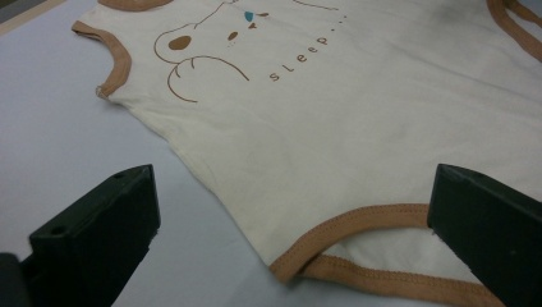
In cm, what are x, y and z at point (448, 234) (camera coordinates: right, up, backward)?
(4.8, -2.2, -7.5)

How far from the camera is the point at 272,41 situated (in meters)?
0.247

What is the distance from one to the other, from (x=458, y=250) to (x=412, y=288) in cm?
6.8

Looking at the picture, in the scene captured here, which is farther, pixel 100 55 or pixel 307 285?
pixel 100 55

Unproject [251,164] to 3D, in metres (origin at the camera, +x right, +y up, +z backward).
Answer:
(-0.012, -0.007, -0.177)

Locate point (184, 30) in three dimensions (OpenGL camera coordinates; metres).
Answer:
(-0.086, 0.124, -0.276)

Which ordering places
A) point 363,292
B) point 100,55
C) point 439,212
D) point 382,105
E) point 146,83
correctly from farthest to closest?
1. point 100,55
2. point 146,83
3. point 382,105
4. point 363,292
5. point 439,212

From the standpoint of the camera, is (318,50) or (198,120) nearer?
(198,120)

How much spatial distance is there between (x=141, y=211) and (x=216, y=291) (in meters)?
0.080

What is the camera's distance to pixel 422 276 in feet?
0.423

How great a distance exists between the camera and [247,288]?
5.38 inches

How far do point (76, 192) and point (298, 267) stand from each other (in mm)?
152

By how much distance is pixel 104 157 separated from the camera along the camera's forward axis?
195mm

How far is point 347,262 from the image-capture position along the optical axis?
136 millimetres

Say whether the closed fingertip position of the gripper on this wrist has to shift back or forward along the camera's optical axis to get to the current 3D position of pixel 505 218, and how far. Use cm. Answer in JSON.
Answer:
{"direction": "back", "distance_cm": 5.3}

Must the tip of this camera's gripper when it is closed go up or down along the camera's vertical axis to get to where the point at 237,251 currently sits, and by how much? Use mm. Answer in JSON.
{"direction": "down", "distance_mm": 44}

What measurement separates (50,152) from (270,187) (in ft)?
0.555

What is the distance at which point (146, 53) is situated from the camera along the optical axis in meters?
0.262

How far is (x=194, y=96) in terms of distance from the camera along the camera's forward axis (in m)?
0.218

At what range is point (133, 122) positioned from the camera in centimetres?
21.2

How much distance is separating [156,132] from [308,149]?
0.365 feet

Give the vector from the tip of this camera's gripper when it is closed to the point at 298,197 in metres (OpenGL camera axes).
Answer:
(0.006, -0.018, -0.047)

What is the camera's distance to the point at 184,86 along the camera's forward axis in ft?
0.746

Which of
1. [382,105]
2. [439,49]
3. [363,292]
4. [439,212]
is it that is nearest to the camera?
[439,212]

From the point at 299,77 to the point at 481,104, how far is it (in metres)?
0.124

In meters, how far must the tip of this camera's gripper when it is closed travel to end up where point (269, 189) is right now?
0.055

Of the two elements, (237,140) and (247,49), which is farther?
(247,49)
